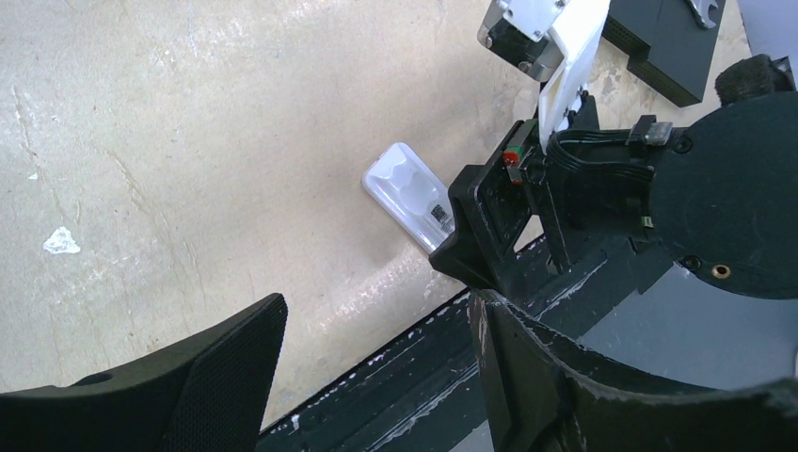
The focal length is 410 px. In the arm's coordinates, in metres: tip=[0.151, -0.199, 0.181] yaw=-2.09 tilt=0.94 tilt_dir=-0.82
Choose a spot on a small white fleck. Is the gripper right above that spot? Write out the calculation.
Small white fleck: at (59, 245)
Going straight down, the gripper lands at: (307, 269)
Gap right in the picture ≈ -0.152 m
Gap up in the picture ≈ 0.017 m
Picture right, in the arm's axes = (cos(yaw), sin(yaw)) = (cos(-2.09), sin(-2.09)) = (-0.496, -0.868)
Picture up, in the arm's axes = (-sin(yaw), cos(yaw)) = (0.868, -0.496)
Move = gap right × picture right + gap up × picture up = -0.152 × (-0.496, -0.868) + 0.017 × (0.868, -0.496) = (0.090, 0.124) m
Goal = tip + move = (0.151, -0.199) + (0.090, 0.124) = (0.241, -0.075) m
Length of the move = √(0.090² + 0.124²) = 0.153 m
Lined up (within 0.02 m)? 0.153 ≥ 0.02, so no
